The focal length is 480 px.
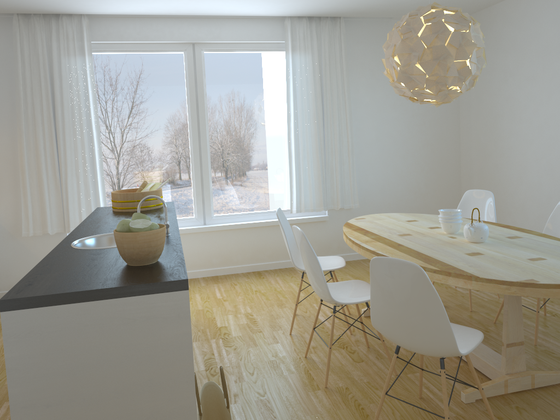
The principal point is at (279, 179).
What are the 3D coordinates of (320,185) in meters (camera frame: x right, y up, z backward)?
(0.44, -0.06, -5.25)

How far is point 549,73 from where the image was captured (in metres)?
4.38

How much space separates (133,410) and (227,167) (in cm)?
367

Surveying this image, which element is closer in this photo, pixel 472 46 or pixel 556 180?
pixel 472 46

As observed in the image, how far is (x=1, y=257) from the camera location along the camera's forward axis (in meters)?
4.69

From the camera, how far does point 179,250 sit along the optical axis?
85.2 inches

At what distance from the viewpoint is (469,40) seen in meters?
2.81

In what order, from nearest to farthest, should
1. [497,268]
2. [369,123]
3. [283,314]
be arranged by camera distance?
[497,268] < [283,314] < [369,123]

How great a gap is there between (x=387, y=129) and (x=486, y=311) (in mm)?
2409

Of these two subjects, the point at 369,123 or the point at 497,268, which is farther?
the point at 369,123

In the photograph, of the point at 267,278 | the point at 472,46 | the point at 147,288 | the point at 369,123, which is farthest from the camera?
the point at 369,123

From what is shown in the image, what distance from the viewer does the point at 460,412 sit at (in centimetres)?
245

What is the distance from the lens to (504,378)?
102 inches

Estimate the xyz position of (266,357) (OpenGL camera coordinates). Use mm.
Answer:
(-88, -1168, -3178)

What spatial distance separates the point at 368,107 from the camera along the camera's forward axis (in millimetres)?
5466

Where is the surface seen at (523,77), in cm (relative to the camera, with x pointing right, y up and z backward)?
(237, 99, -470)

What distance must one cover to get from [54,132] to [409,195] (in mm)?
3869

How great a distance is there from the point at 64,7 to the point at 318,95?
2.59 metres

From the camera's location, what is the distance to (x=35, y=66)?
15.1 ft

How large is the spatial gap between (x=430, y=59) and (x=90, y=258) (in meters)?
2.13

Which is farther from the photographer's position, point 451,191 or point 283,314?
point 451,191

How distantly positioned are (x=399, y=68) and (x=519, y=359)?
178 cm

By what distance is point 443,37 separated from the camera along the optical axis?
2.80 metres
